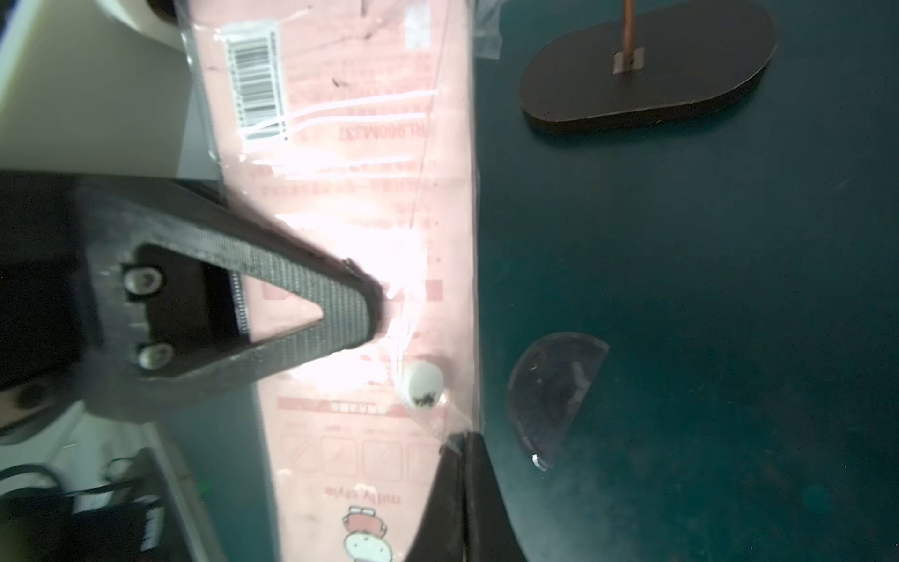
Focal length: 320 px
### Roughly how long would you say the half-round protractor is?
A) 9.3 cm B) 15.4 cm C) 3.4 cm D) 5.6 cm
A)

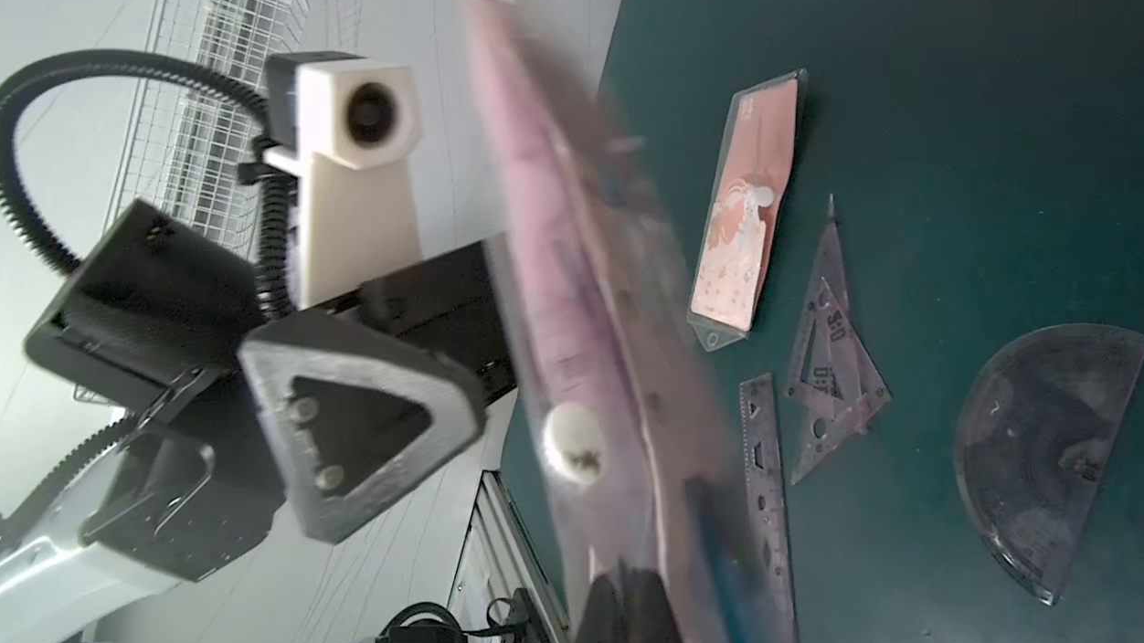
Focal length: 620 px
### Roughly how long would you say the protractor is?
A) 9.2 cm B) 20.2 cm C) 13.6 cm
A)

